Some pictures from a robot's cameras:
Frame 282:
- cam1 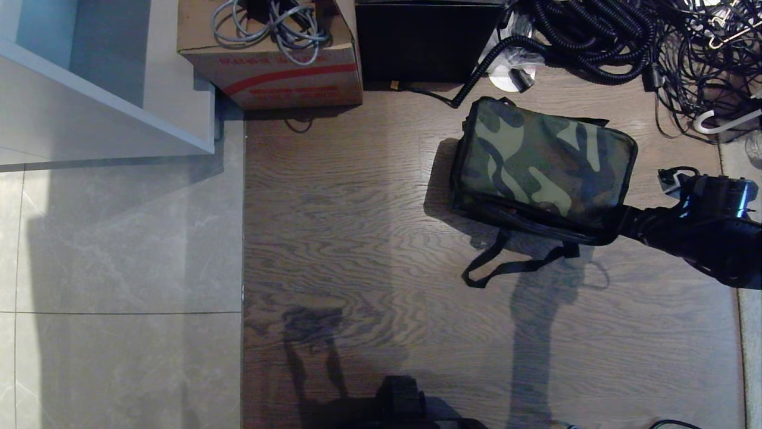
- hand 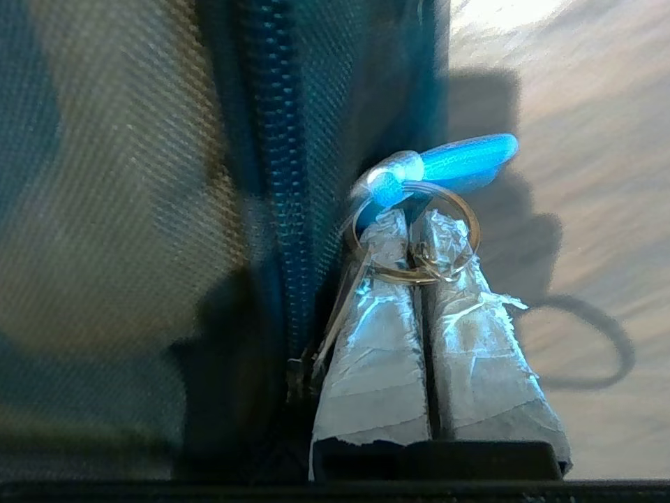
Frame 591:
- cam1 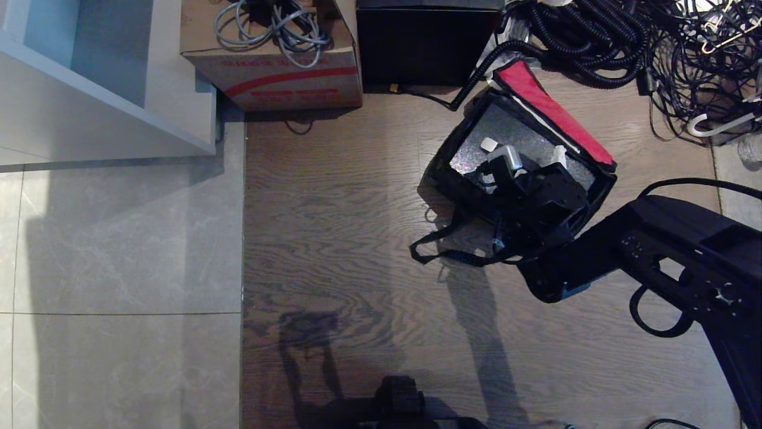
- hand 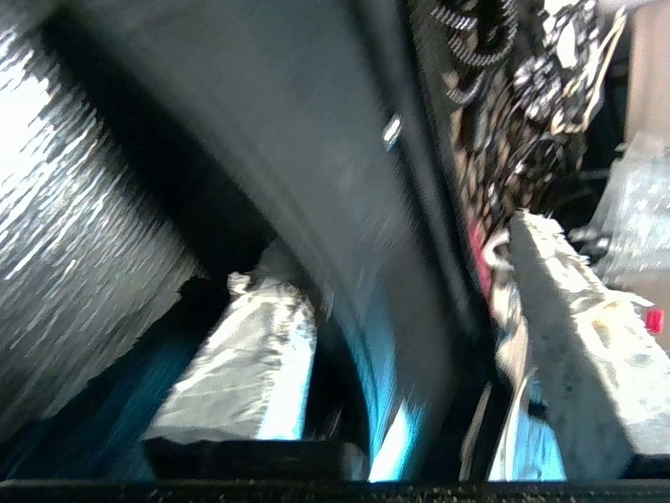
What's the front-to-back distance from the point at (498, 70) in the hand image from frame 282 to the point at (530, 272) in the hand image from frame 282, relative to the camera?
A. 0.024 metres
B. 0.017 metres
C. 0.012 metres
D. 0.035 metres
D.
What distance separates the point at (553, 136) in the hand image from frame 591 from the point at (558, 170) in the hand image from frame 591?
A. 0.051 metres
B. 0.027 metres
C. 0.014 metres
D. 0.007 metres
A.
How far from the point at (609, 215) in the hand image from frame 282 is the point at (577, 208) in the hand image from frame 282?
0.015 metres
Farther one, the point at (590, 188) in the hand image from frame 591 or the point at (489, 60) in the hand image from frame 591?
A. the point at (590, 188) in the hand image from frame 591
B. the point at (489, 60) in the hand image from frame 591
A.
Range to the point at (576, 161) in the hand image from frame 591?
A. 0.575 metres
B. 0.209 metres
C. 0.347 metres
A.
